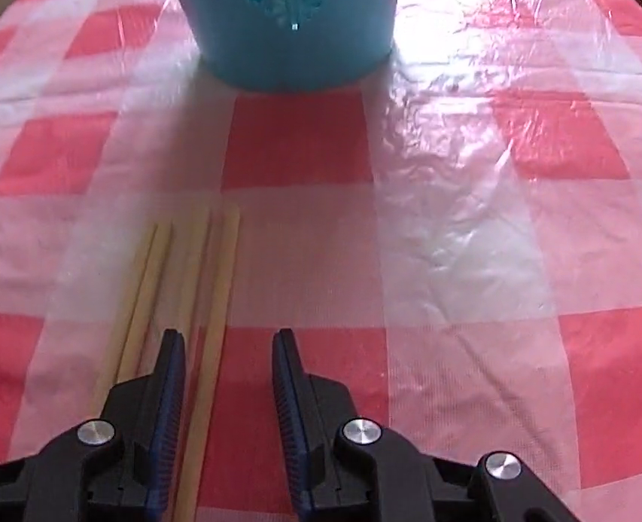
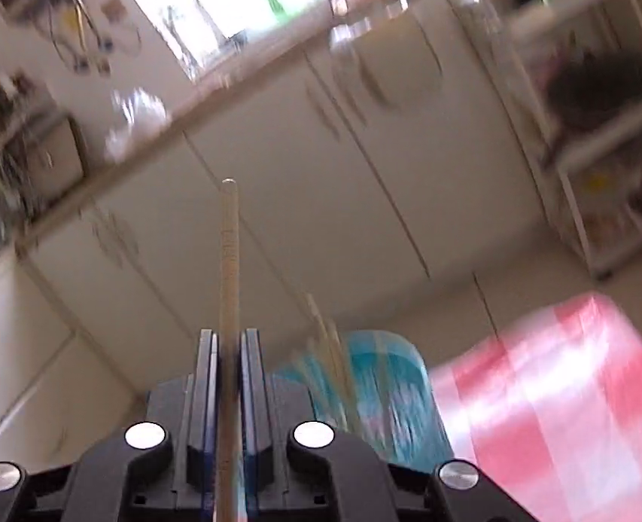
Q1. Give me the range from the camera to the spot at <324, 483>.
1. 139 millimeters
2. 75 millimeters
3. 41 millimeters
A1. 2.

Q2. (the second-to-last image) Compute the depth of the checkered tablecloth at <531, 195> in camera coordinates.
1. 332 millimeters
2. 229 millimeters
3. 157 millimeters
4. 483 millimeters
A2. 3.

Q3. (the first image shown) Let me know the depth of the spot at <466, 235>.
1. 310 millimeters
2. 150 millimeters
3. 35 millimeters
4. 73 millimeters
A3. 2.

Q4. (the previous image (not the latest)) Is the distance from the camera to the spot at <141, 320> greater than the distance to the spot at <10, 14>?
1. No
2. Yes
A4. 1.

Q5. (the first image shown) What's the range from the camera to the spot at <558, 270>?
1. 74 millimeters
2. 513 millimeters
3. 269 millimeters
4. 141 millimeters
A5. 4.

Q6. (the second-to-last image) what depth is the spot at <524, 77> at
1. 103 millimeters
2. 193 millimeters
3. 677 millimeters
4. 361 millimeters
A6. 2.

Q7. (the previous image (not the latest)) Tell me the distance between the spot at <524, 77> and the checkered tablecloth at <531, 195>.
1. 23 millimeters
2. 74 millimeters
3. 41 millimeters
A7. 2.

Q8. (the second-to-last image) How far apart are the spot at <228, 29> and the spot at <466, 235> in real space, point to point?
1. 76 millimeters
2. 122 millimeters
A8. 2.

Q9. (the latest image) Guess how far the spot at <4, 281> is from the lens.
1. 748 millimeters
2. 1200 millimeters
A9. 2.

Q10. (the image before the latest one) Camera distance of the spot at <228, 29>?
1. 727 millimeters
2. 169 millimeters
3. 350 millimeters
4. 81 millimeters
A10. 2.

